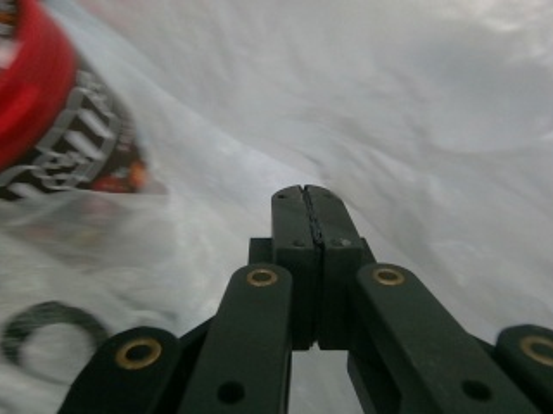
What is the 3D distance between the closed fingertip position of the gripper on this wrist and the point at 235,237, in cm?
3.6

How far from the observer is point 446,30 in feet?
0.539

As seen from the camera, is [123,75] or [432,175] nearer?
[432,175]

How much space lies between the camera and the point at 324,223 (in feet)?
0.296

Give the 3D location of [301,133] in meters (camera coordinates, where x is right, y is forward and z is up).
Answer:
(0.010, 0.156, 0.031)

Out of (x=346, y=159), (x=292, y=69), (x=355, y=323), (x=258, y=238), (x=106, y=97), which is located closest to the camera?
(x=355, y=323)

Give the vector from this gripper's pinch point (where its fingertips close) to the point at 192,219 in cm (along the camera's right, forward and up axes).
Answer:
(-4.3, 3.5, 0.1)

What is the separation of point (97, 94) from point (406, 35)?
13.2 centimetres

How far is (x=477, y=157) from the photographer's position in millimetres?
136

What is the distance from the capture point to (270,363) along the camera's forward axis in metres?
0.051

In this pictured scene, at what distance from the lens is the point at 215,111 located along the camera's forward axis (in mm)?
171

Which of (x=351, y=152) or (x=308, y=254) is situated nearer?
(x=308, y=254)

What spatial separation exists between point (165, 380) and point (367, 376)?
38 millimetres

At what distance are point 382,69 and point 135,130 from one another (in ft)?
0.347

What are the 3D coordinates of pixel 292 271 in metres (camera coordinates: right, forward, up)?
(0.004, 0.081, -0.014)

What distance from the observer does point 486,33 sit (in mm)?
159

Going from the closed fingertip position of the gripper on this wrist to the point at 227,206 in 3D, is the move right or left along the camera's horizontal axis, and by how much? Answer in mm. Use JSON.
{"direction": "left", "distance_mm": 29}

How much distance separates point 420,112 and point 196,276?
0.355ft

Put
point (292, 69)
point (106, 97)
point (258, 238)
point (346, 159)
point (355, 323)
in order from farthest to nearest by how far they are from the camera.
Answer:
point (292, 69)
point (346, 159)
point (106, 97)
point (258, 238)
point (355, 323)

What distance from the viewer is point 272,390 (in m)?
0.047

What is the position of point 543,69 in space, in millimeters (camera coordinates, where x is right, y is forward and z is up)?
(106, 146, 54)

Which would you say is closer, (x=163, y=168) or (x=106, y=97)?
(x=106, y=97)

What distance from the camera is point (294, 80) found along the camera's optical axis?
0.170 m

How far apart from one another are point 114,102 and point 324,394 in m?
0.110

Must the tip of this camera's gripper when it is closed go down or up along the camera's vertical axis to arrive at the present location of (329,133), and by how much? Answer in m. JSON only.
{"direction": "up", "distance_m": 0.036}

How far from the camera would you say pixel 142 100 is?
0.180m
